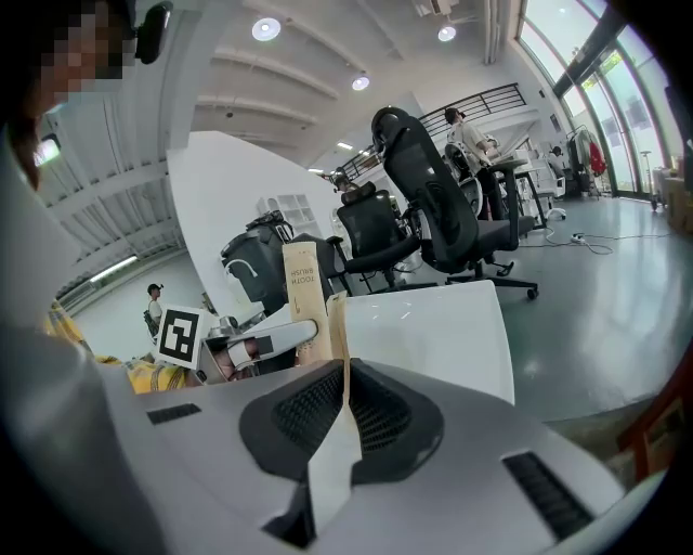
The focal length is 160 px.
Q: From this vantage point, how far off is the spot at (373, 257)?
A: Around 3.3 feet.
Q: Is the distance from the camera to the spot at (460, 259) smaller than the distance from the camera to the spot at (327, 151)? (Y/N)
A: Y.
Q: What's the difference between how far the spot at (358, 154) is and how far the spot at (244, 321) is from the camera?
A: Around 14.5 feet.
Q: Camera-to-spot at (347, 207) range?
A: Around 4.8 feet.
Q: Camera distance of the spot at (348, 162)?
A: Around 18.0 feet.
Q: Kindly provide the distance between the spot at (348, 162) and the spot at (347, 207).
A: Around 18.1 feet.
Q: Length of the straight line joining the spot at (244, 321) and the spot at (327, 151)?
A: Around 22.3 feet.
